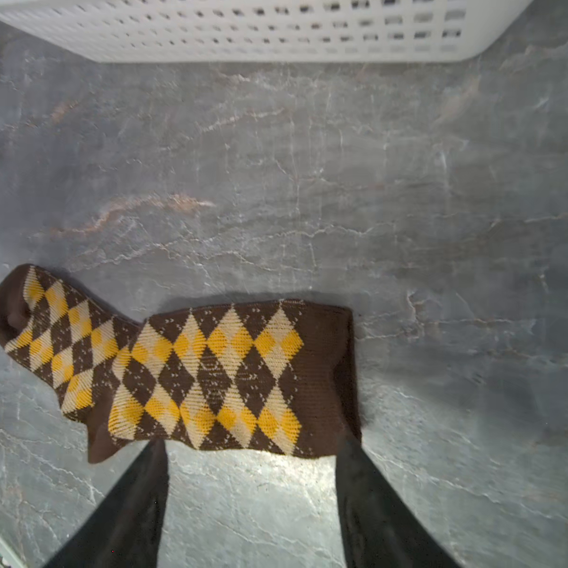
The gripper needs to line up with the dark-brown argyle sock at 200,375; what side-to-side move does that take? (in meters)
Left by 0.030 m.
What is the remaining forward travel for the fingers to reach the dark-brown argyle sock at 200,375? (in meters)
Approx. 0.081 m.
